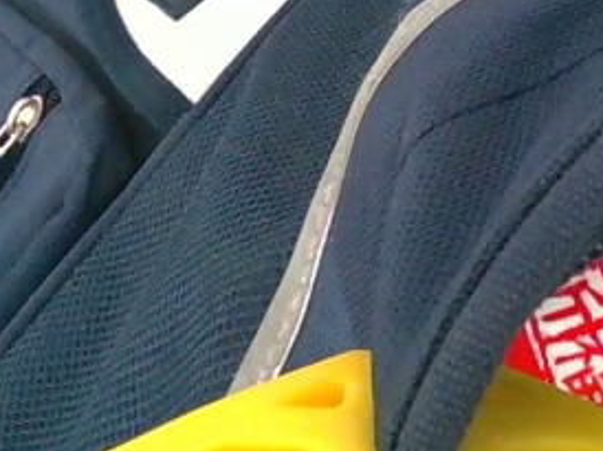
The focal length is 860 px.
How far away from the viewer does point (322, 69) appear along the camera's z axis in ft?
0.581

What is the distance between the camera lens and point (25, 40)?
259 mm

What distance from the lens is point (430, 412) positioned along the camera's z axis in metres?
0.069

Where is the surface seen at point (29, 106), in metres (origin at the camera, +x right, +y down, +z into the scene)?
(-0.076, -0.034, 0.250)

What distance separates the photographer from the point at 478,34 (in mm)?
99

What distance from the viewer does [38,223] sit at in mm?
240

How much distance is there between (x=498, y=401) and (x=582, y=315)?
0.231 ft

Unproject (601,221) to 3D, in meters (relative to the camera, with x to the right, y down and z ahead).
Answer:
(0.025, 0.000, 0.071)

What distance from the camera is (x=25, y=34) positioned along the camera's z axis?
259 millimetres

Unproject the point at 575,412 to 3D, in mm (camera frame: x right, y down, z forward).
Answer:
(24, 16, 76)

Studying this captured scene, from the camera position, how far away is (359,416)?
3.06 inches

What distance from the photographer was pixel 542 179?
0.072m

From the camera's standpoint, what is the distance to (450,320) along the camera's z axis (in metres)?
0.071
